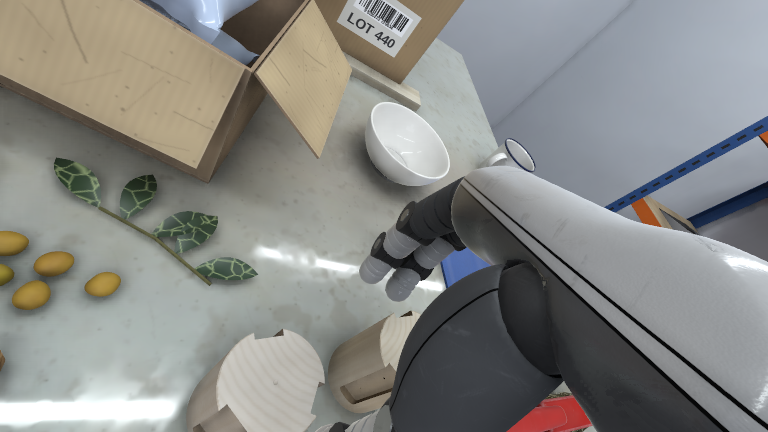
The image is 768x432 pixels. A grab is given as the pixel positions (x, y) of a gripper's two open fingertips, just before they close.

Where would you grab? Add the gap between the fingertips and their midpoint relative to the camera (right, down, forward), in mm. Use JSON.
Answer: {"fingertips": [[90, 267], [116, 307]], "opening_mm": 39, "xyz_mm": [-220, 56, 277]}

